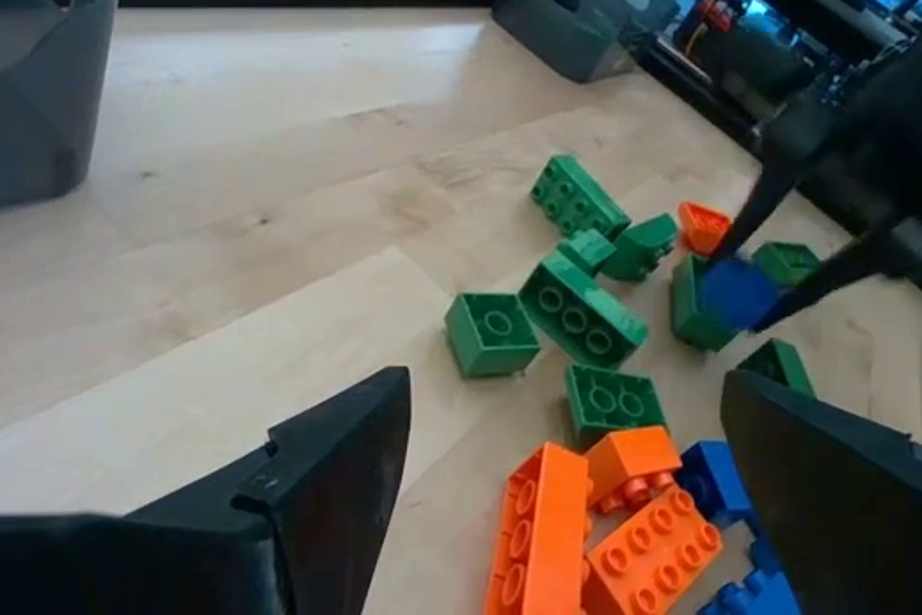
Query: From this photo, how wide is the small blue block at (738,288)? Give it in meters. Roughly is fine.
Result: Roughly 0.03m.
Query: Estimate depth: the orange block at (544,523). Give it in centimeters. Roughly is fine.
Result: Its depth is about 19cm.
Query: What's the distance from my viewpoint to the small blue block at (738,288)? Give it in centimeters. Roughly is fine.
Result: That's 28cm.
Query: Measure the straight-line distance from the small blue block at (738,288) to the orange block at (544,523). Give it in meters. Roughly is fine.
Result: That's roughly 0.15m.
